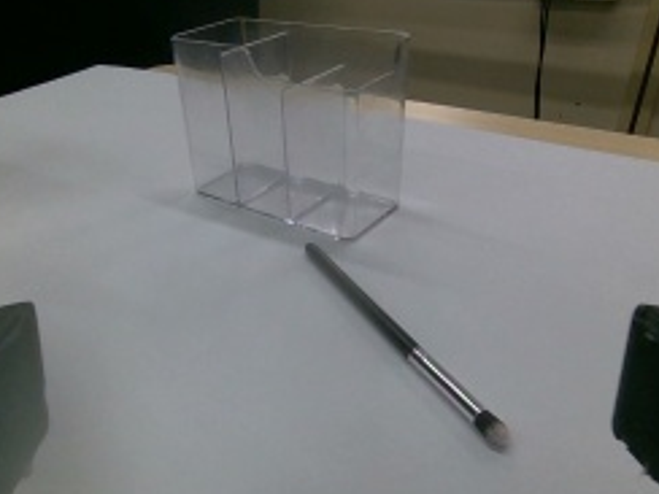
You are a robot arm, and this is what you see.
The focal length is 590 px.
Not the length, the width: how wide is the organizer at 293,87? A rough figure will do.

About 5 inches across.

